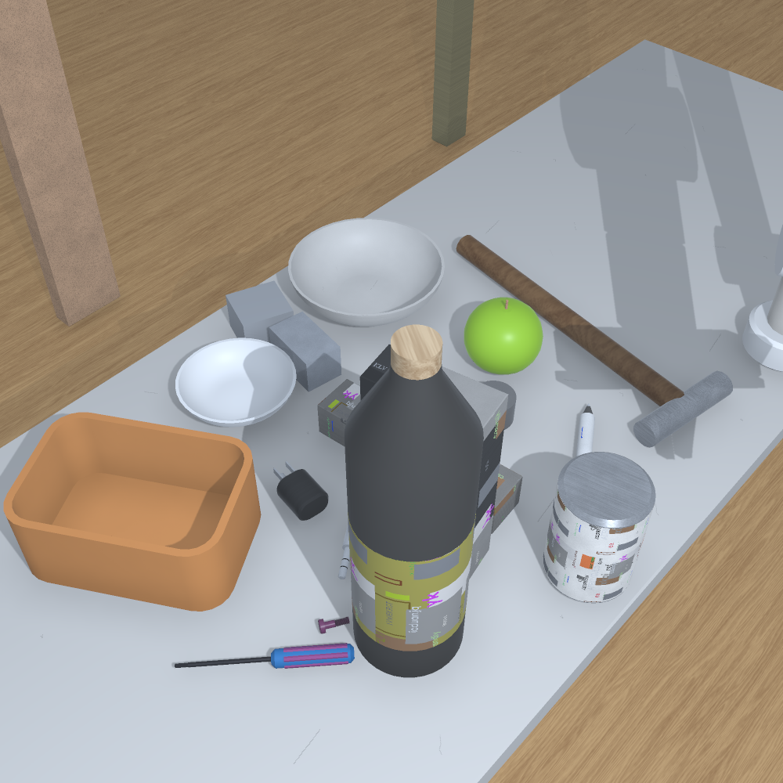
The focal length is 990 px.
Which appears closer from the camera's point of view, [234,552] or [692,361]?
[234,552]

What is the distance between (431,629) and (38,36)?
5.327 feet

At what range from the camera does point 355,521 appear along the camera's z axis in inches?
25.80

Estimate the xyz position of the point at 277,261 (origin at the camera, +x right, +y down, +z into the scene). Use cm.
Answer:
(-28.7, -32.7, 250.6)

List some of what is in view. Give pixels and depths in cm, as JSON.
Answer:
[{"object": "screwdriver", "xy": [293, 657], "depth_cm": 75.8}, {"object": "can", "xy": [597, 526], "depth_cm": 73.4}]

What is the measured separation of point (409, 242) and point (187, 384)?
11.86 inches

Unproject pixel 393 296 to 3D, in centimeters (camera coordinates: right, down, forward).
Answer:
(0.2, -10.3, 107.1)

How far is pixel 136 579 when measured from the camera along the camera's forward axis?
787mm

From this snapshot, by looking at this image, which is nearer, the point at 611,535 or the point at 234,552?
the point at 611,535

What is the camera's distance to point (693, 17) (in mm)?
3459

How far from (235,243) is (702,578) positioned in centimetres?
141.4

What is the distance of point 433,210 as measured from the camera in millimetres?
1188

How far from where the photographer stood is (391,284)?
1.085 m

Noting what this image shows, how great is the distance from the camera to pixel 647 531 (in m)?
0.860

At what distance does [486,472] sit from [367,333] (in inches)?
13.11

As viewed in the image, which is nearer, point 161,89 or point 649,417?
point 649,417

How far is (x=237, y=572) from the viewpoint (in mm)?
821

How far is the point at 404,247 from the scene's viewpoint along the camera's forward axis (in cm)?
110.0
